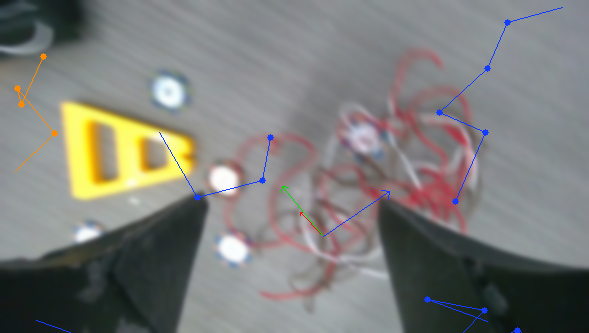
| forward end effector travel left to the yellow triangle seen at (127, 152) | 0.11 m |
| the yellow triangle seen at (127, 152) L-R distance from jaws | Left 0.16 m |
